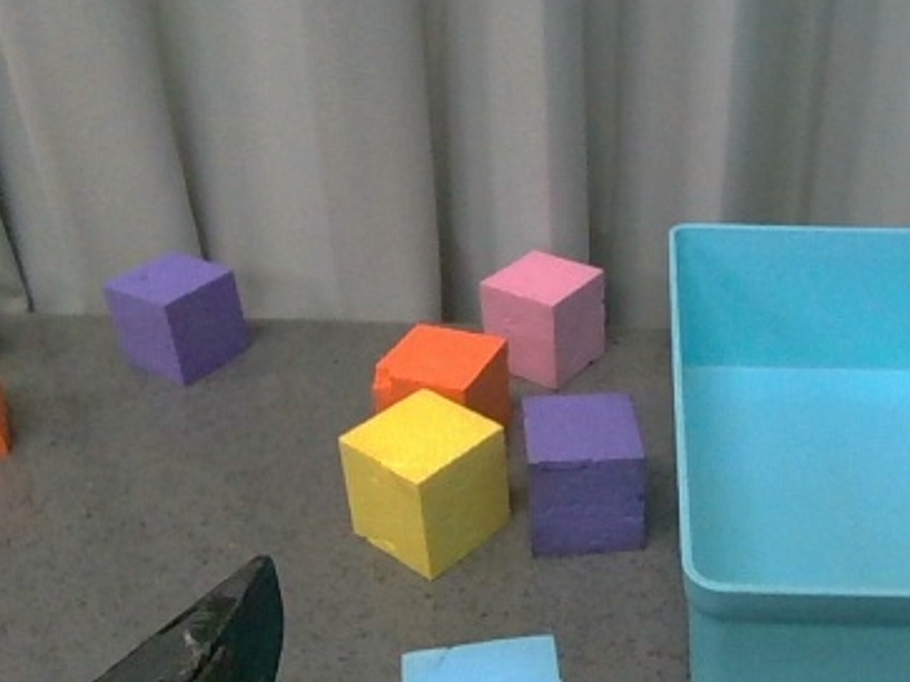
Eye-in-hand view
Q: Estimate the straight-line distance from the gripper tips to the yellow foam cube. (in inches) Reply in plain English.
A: Looks like 15.2 inches.
